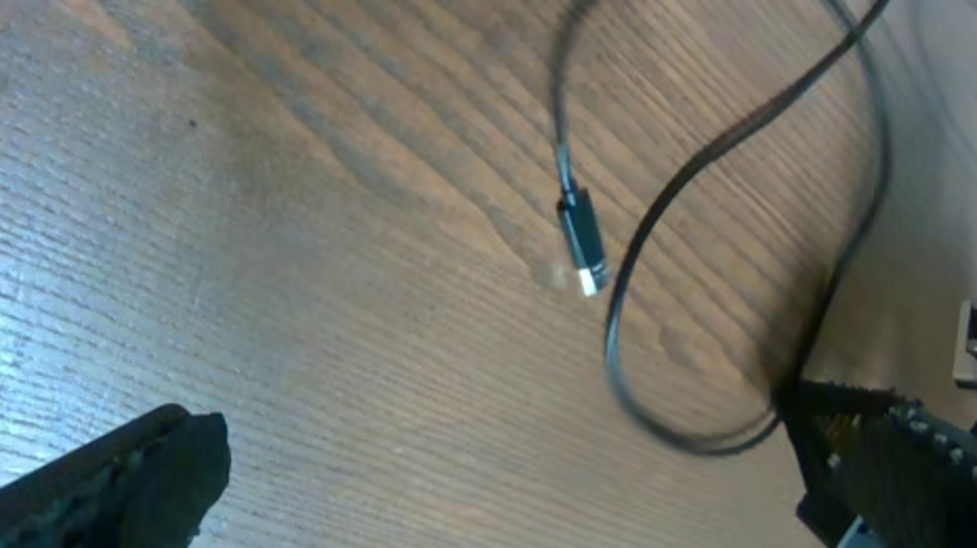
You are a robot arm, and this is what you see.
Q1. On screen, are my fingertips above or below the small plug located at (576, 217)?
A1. below

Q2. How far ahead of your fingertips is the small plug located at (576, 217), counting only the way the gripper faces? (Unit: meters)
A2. 0.19

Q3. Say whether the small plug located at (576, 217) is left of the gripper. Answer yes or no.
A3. no

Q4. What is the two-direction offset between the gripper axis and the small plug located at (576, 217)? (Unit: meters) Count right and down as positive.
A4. (0.01, 0.06)

